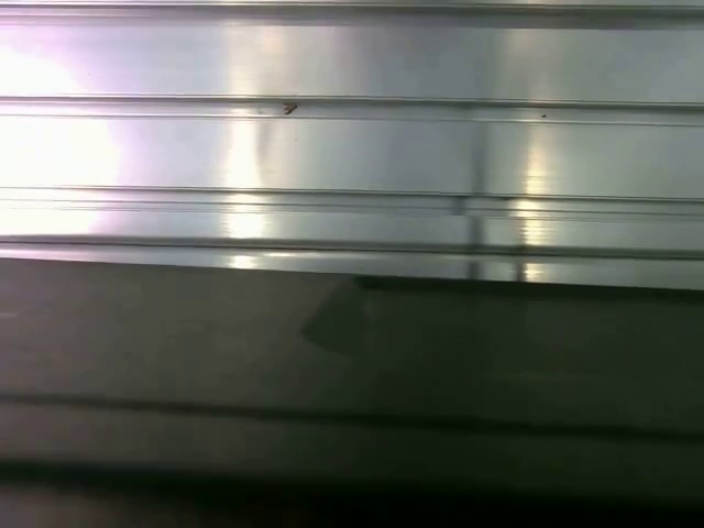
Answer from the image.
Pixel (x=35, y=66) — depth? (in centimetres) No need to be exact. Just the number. 19
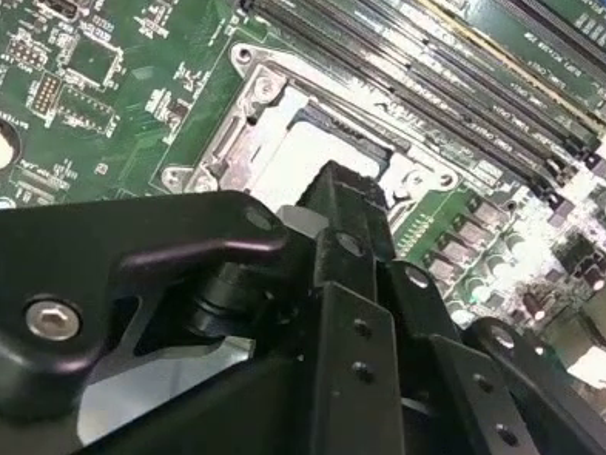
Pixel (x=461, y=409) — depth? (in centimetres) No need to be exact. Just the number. 9
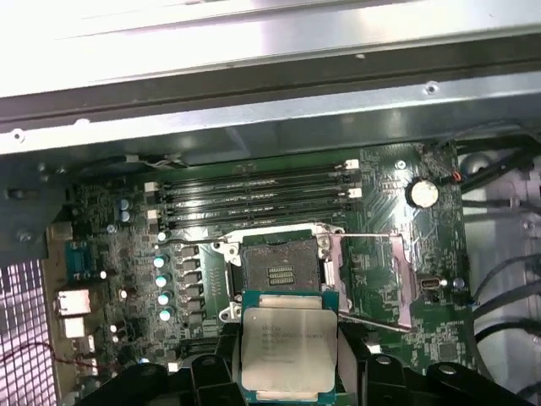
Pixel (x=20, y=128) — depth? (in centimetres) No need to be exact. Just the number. 11
